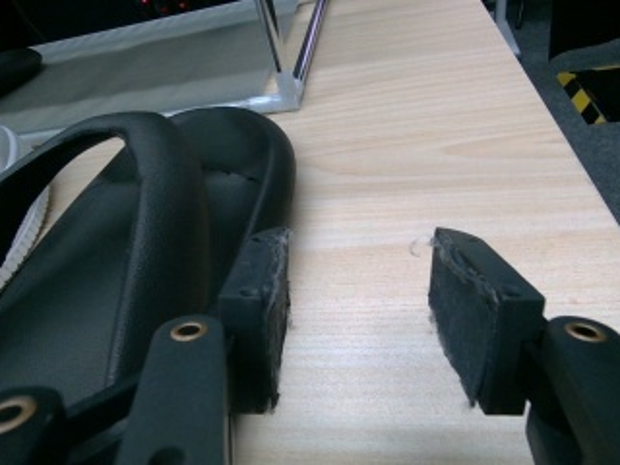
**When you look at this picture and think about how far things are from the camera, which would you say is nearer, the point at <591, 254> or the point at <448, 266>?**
The closer one is the point at <448, 266>.

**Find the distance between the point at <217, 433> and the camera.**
49mm, roughly.

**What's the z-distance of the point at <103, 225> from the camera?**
The depth is 196mm.

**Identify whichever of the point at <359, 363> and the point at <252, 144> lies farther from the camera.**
The more distant is the point at <252, 144>.

